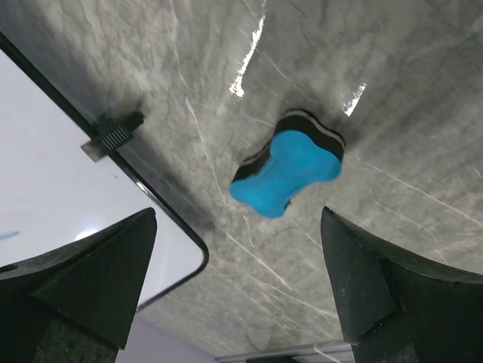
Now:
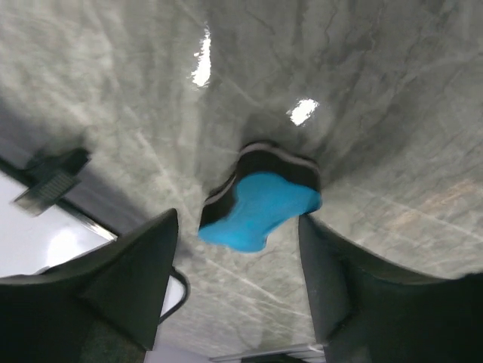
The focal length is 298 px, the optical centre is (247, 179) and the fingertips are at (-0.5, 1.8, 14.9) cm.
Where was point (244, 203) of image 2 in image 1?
[275, 159]
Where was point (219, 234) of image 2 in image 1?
[248, 190]
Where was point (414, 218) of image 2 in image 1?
[417, 198]
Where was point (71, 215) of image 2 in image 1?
[120, 169]
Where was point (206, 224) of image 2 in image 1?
[238, 179]
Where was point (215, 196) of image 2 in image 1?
[249, 160]
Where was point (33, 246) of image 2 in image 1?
[88, 190]
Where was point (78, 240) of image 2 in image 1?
[123, 191]
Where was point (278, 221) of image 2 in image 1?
[300, 184]
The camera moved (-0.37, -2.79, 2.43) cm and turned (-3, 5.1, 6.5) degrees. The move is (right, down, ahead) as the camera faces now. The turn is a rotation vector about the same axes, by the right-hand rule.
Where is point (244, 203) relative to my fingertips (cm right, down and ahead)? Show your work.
In image 1: (275, 159)
Lens distortion: small
With the camera's turn undone = (275, 159) rotated by (3, -5.1, -6.5) degrees = (245, 142)
Disparity in y = 142 - 203 = -61 px
Pixels from centre = 142 - 179 = -37 px
Depth = (focal length * move down - pixels from centre * move ahead) / disparity = (298 * (-2.79) - (-37) * 2.43) / (-61) = (-831.42 - (-89.91)) / (-61) = -741.51 / (-61) = 12.2 cm
Right of the camera = (x - centre x) * depth / focal length = (244 - 247) * 12.2 / 298 = -0.1 cm
Down from the camera = (y - centre y) * depth / focal length = (203 - 179) * 12.2 / 298 = 1.0 cm
From the fingertips = (right, down, depth) - fingertips = (-0.1, 1.0, 12.2) - (-0.5, 1.8, 14.9) = (0.4, -0.8, -2.7) cm
Between the fingers? no
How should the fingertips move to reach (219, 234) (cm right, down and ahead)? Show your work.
In image 1: (248, 190)
Lens distortion: small
With the camera's turn undone = (248, 190) rotated by (3, -5.1, -6.5) degrees = (222, 176)
Disparity in y = 176 - 234 = -58 px
Pixels from centre = 176 - 179 = -3 px
Depth = (focal length * move down - pixels from centre * move ahead) / disparity = (298 * (-2.79) - (-3) * 2.43) / (-58) = (-831.42 - (-7.29)) / (-58) = -824.13 / (-58) = 14.2 cm
Right of the camera = (x - centre x) * depth / focal length = (219 - 247) * 14.2 / 298 = -1.3 cm
Down from the camera = (y - centre y) * depth / focal length = (234 - 179) * 14.2 / 298 = 2.6 cm
From the fingertips = (right, down, depth) - fingertips = (-1.3, 2.6, 14.2) - (-0.5, 1.8, 14.9) = (-0.8, 0.8, -0.7) cm
Between the fingers? yes
